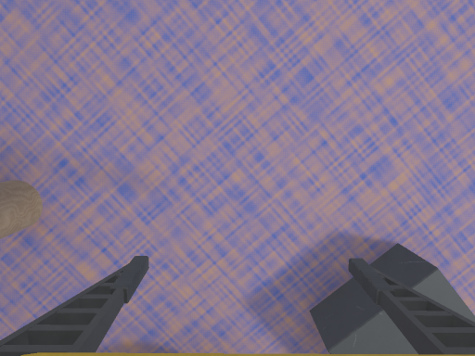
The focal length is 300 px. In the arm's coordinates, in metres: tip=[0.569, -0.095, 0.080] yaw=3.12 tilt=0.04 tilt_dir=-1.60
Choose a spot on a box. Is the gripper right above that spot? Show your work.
Box: at (366, 321)
Going straight down, the gripper lands at: (242, 213)
Error right in the picture: about 0.097 m
Error up in the picture: about -0.070 m
Picture right, in the arm's axes = (cos(yaw), sin(yaw)) = (cos(3.12), sin(3.12)) = (-1.000, 0.022)
Picture up, in the arm's axes = (-sin(yaw), cos(yaw)) = (-0.022, -1.000)
Move = error right * picture right + error up * picture up = 0.097 * (-1.000, 0.022) + (-0.070) * (-0.022, -1.000) = (-0.095, 0.072) m
New position = tip + move = (0.569, -0.095) + (-0.095, 0.072) = (0.474, -0.023) m
Distance to move = sqrt((-0.095)^2 + 0.072^2) = 0.119 m
Lined up (within 0.02 m)? 0.119 >= 0.02, so no
